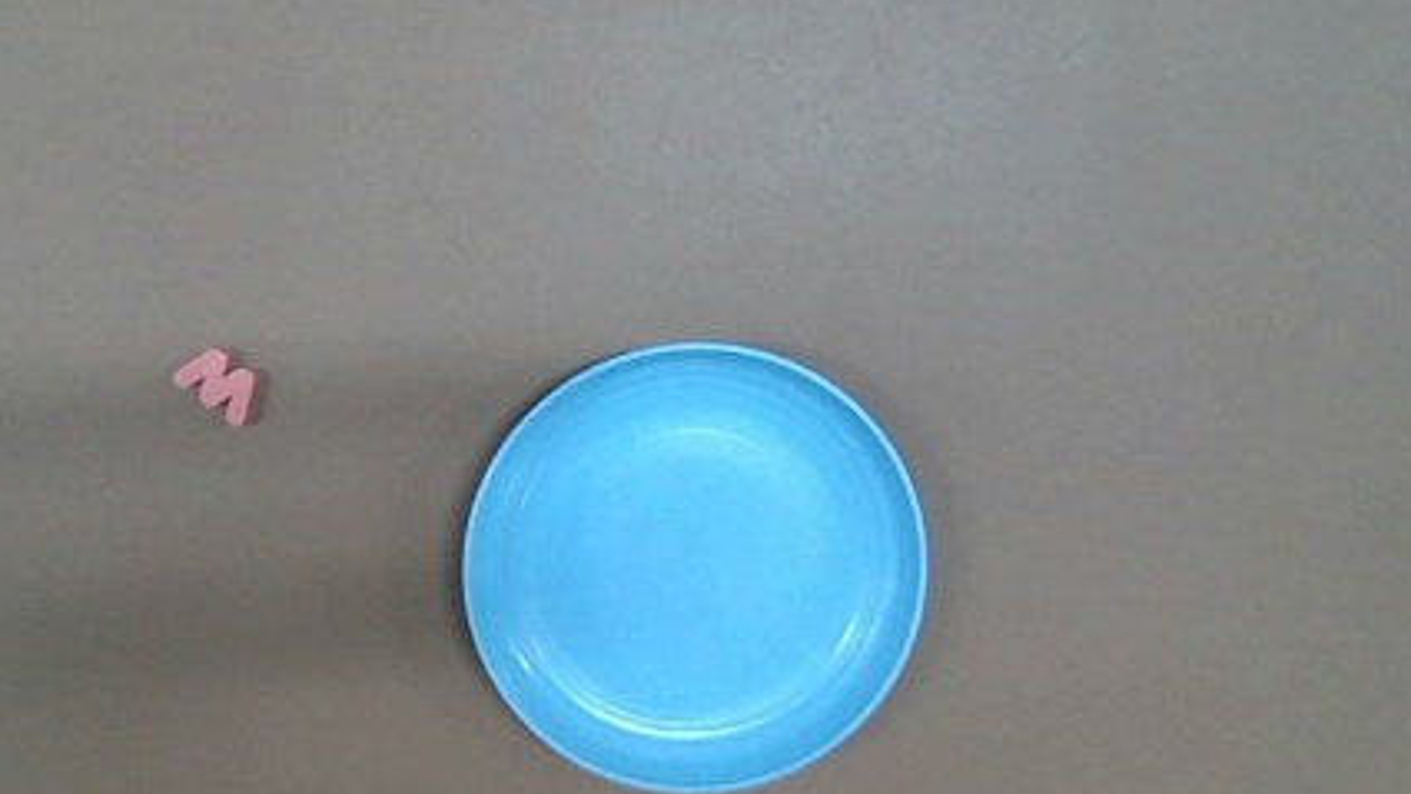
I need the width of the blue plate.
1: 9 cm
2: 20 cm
2

